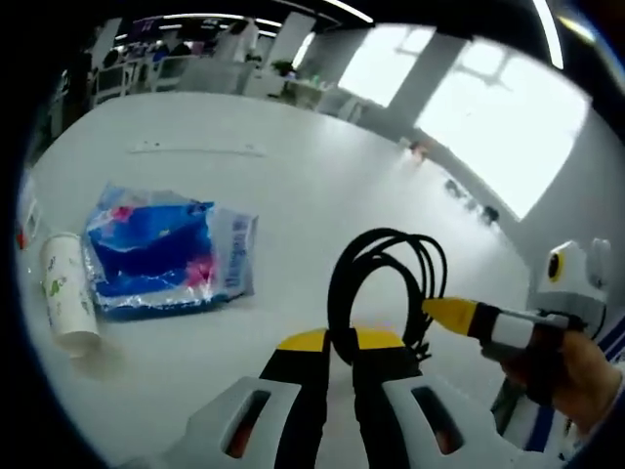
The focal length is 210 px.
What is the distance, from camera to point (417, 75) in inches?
78.99

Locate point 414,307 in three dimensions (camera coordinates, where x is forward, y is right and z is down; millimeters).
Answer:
(165, 71, 58)

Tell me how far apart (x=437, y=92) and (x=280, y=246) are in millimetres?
2825

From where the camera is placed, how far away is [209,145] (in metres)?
0.317

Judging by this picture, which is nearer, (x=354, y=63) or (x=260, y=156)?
(x=260, y=156)

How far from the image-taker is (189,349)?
11.8cm

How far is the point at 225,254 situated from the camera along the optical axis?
0.177 metres

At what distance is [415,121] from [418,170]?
190.2 centimetres

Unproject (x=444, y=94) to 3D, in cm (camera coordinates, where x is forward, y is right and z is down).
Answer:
(178.8, 136.7, -179.0)

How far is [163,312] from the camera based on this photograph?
4.81 inches

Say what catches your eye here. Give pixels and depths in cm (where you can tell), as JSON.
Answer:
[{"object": "blue-white plastic pack", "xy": [166, 252], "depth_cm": 13.0}, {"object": "white table", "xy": [293, 186], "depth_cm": 33.3}, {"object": "coiled black cable", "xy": [382, 284]}, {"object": "paper cup", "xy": [68, 291]}]

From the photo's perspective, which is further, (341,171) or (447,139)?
(447,139)

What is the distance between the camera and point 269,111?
607 millimetres

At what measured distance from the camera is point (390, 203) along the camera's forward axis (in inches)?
17.75

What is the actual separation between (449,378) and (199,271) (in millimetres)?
310

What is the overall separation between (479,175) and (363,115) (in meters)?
1.979

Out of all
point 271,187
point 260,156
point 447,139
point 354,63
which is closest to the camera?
point 271,187

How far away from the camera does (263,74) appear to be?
77.52 inches
